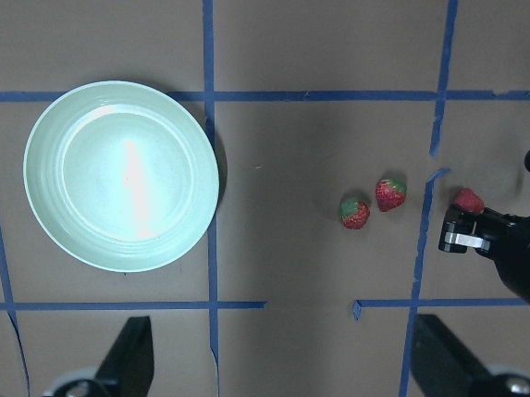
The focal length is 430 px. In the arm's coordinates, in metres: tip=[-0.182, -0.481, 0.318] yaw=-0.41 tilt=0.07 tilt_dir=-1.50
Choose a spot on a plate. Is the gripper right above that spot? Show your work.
Plate: at (119, 168)
Where the gripper would land: (257, 177)
Error right in the picture ≈ -0.144 m
Error up in the picture ≈ 0.014 m
Picture right, in the arm's axes = (cos(yaw), sin(yaw)) = (cos(-0.41), sin(-0.41)) = (0.917, -0.399)
Picture up, in the arm's axes = (-sin(yaw), cos(yaw)) = (0.399, 0.917)
Move = error right × picture right + error up × picture up = -0.144 × (0.917, -0.399) + 0.014 × (0.399, 0.917) = (-0.126, 0.070) m
Target = tip + move = (-0.182, -0.481) + (-0.126, 0.070) = (-0.308, -0.411) m
Distance to move = √((-0.126)² + 0.070²) = 0.144 m
Lined up (within 0.02 m)? 0.144 ≥ 0.02, so no
